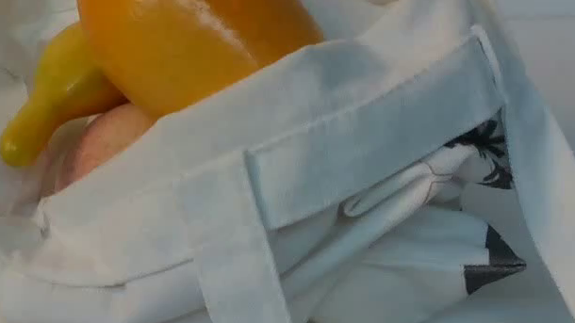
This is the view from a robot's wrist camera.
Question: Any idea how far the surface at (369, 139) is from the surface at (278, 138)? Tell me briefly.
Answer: I'd say 2.8 cm.

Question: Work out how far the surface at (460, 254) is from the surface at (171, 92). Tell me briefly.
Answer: 11.4 cm

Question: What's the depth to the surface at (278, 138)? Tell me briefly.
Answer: 25.6 cm from the camera.

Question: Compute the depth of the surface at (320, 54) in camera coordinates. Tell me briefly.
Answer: The surface at (320, 54) sits about 26.1 cm away.

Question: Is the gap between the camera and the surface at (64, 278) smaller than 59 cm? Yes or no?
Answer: Yes

